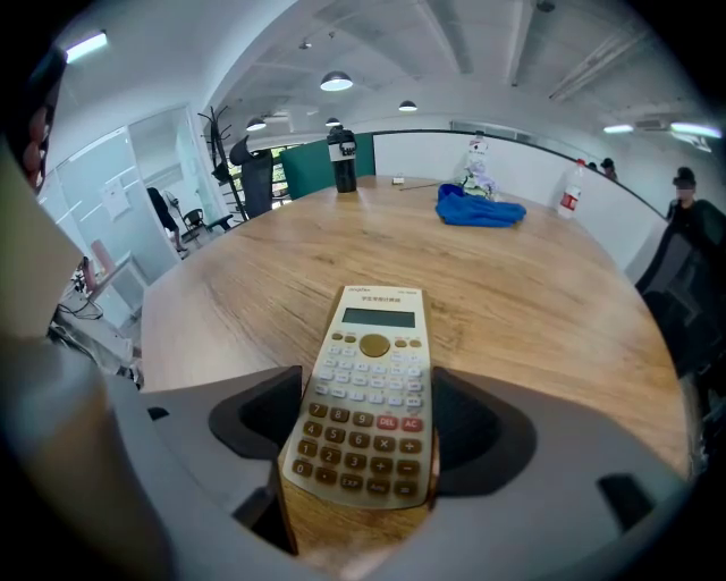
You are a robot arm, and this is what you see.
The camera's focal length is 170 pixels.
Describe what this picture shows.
A gripper is positioned around a calculator on a wooden table in an office, with a tumbler, a blue cloth and a plastic bottle toward the far side and people in the background.

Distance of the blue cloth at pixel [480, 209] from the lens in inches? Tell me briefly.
12.0 inches, roughly.

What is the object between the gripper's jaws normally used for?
It is normally used for doing arithmetic and other mathematical calculations.

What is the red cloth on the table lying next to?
The cloth on the table is blue, not red, and it lies next to a white patterned item.

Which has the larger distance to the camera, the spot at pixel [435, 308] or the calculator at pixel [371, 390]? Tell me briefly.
It would be the spot at pixel [435, 308].

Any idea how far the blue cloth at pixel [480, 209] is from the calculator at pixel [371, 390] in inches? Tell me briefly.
15.6 inches or so.

